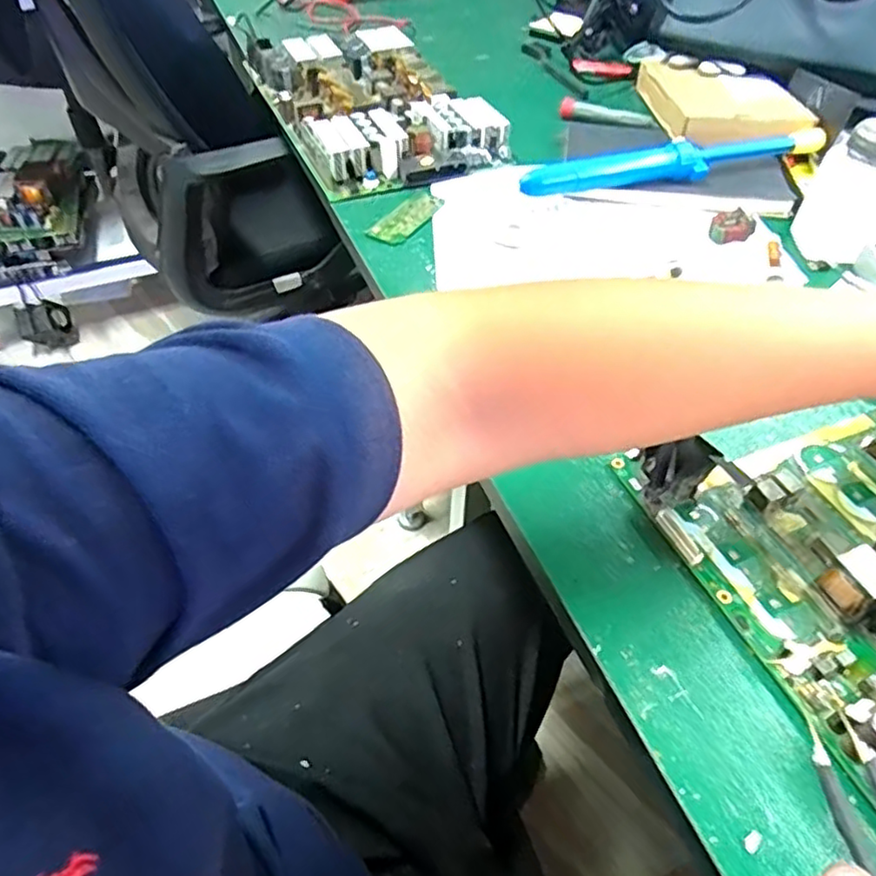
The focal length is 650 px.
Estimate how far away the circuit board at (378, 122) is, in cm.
72.4
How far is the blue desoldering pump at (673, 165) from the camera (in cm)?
60.8
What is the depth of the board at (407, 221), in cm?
58.5
